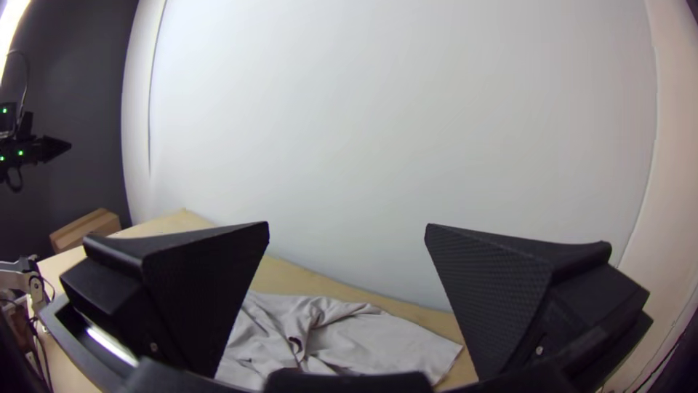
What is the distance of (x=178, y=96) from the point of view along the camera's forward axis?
2.471 feet

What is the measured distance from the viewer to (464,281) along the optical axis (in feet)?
0.237

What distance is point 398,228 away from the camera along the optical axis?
54.8 cm

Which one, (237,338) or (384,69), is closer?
(237,338)

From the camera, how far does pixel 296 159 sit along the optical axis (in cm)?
60.8

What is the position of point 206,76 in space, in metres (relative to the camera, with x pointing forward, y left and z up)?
(0.680, 0.456, 0.292)

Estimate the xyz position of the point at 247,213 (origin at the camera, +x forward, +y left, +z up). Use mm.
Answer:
(703, 301, -143)

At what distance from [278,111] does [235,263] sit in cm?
56.9

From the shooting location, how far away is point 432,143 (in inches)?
19.26

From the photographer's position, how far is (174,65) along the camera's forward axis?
2.457 feet

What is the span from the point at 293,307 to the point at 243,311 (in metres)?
0.109

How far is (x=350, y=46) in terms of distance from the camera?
51.1cm

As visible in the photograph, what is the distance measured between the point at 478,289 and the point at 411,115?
462 mm

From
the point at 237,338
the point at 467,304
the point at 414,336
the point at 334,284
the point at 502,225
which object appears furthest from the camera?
the point at 334,284

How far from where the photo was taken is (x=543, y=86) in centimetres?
37.4

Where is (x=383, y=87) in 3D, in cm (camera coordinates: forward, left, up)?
(50.4, -7.5, 16.5)

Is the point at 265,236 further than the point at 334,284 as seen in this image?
No

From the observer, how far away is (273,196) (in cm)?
65.5

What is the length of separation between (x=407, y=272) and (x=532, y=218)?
32.3 cm

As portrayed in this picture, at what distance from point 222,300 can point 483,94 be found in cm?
51.6

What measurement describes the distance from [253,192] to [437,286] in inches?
21.84

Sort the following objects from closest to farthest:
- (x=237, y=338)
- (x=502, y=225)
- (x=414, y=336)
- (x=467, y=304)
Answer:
(x=467, y=304) < (x=237, y=338) < (x=414, y=336) < (x=502, y=225)

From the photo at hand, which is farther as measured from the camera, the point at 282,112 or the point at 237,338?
the point at 282,112
